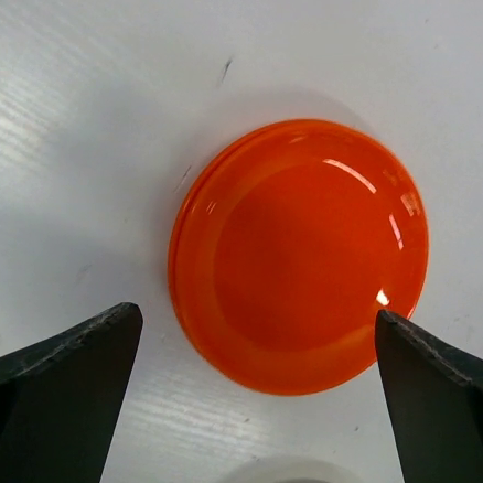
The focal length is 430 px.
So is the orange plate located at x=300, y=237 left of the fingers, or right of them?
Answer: right
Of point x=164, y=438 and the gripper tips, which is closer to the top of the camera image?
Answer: the gripper tips
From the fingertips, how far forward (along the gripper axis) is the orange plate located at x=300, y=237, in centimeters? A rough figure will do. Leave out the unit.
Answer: 9
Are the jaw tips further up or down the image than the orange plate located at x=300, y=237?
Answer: down
